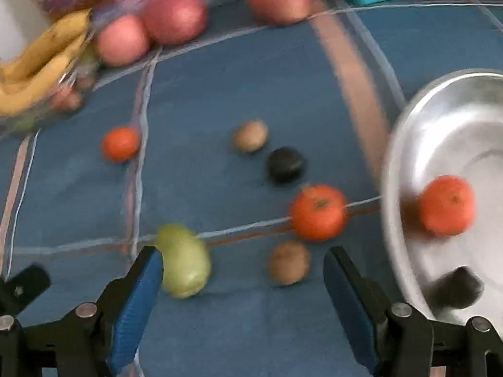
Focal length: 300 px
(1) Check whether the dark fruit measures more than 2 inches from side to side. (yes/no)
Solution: no
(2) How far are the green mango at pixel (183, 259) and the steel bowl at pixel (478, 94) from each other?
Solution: ~10.1 inches
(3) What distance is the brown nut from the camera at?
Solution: I'd say 6.6 inches.
